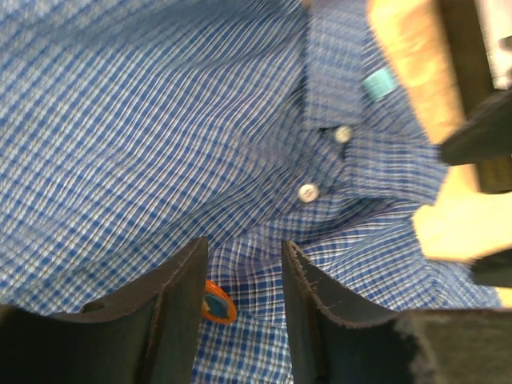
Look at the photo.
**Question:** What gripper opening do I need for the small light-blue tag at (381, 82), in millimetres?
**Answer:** about 19 mm

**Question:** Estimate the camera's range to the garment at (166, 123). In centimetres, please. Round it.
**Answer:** about 20 cm

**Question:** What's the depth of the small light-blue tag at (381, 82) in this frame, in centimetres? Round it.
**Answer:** about 24 cm

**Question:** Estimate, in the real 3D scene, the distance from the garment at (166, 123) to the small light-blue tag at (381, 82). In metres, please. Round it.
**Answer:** about 0.16 m

